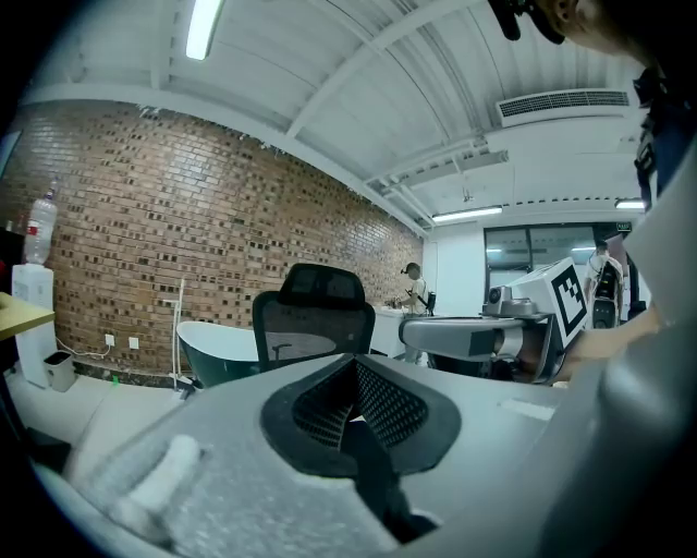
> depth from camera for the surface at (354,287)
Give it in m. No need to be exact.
About 0.7m
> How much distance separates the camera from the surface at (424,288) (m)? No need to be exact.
About 2.1m
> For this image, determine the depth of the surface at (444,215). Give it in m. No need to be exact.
About 2.4m
